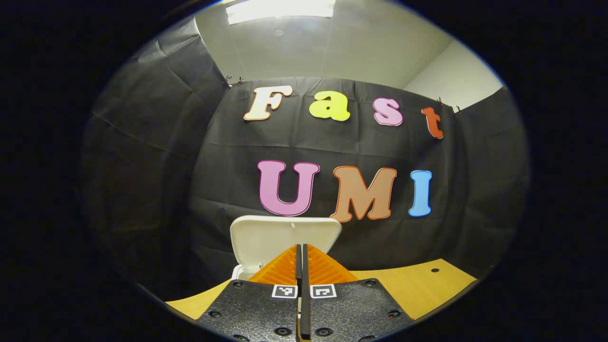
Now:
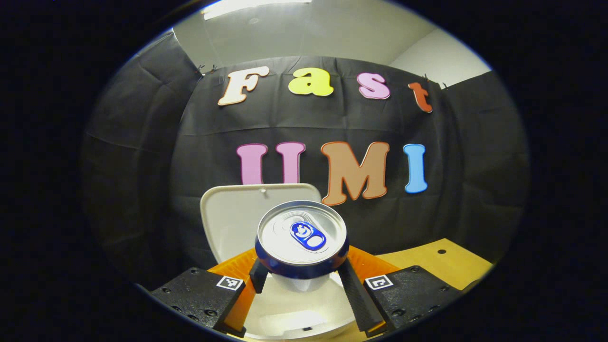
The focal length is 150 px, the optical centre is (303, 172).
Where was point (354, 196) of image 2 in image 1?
[359, 216]
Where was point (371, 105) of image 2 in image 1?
[383, 131]
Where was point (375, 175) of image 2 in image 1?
[380, 199]
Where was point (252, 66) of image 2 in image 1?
[277, 84]
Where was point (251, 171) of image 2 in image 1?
[269, 185]
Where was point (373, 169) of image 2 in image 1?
[379, 192]
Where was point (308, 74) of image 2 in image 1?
[328, 97]
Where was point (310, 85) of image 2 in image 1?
[329, 109]
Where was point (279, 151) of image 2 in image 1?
[296, 170]
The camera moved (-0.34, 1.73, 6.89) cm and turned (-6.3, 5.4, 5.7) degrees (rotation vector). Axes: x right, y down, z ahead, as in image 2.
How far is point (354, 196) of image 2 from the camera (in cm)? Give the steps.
Match in image 1: (359, 216)
Lens distortion: too large to triangulate
Estimated depth ~ 61.3 cm
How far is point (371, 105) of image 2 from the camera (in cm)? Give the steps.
Match in image 1: (383, 131)
Lens distortion: too large to triangulate
Estimated depth ~ 62.0 cm
